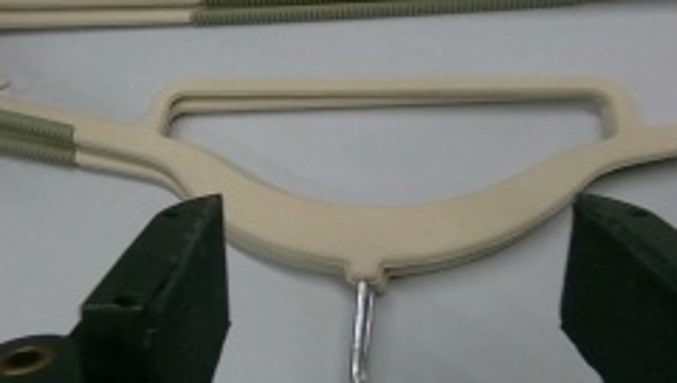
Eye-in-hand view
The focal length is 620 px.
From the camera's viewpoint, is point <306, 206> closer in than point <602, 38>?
yes

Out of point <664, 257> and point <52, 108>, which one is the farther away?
point <52, 108>

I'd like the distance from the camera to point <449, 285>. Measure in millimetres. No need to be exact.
164 millimetres

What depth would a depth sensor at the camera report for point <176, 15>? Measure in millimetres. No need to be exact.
246 millimetres

